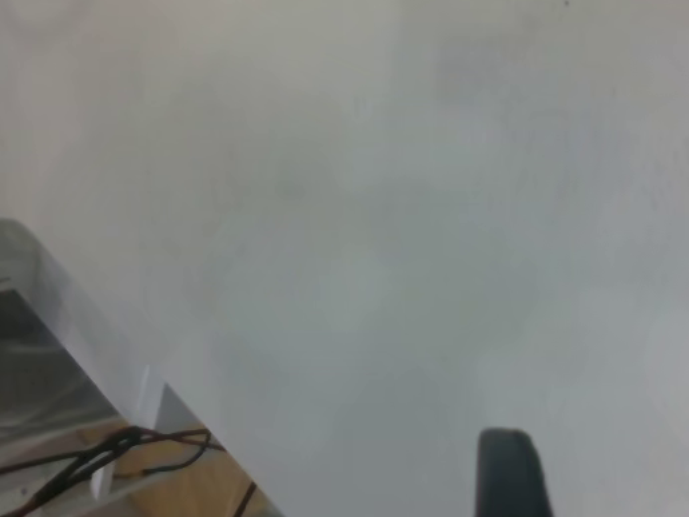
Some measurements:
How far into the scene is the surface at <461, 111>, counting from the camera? Roughly 24.8 centimeters from the viewpoint.
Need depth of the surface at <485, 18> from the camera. Maybe 23.7 centimeters.
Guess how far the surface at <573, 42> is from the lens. Maybe 21.9 centimeters.
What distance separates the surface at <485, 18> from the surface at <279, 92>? Close to 9.3 centimeters.
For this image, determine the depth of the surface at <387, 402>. 29.4 centimeters or so.
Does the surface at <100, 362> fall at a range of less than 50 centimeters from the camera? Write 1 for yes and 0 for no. 0
